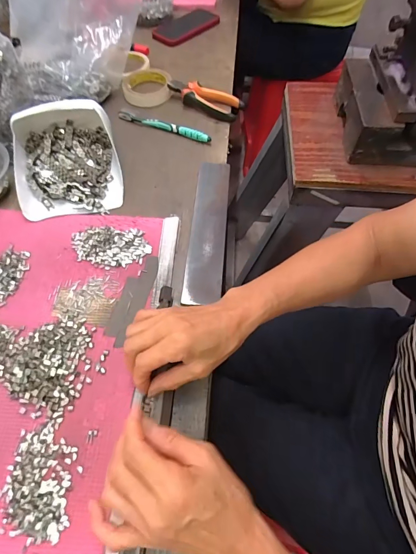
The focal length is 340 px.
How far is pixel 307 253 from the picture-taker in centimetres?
40.9

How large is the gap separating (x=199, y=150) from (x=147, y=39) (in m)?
0.393

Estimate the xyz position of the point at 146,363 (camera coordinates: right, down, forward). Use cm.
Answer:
(-5.7, 7.9, 32.4)

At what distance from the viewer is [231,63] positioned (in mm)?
674

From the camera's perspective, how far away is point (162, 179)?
53.0 centimetres

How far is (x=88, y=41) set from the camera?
556mm

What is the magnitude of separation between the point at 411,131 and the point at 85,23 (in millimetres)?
587

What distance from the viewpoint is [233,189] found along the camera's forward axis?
4.855 ft

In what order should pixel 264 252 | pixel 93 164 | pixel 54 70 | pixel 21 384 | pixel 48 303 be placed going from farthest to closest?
pixel 264 252, pixel 54 70, pixel 93 164, pixel 48 303, pixel 21 384

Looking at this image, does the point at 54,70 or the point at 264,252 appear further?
the point at 264,252

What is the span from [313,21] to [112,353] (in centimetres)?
112.7

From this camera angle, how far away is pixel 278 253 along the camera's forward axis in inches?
29.29

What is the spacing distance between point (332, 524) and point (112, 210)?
1.637 feet

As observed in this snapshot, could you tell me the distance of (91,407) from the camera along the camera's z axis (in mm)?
365

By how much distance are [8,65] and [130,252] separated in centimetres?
33.3

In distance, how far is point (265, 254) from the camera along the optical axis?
2.448ft

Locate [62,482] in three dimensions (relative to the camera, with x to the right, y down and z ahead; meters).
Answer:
(-0.136, 0.190, 0.333)

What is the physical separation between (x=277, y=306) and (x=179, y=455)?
169 millimetres

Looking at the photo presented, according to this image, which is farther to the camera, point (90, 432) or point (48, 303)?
point (48, 303)

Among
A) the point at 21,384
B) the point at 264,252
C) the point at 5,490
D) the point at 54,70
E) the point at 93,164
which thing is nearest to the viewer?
the point at 5,490

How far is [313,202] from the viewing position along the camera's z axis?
620 millimetres

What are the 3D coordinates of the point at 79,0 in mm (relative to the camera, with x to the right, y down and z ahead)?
(-221, -475, 526)

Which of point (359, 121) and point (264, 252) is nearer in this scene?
point (359, 121)
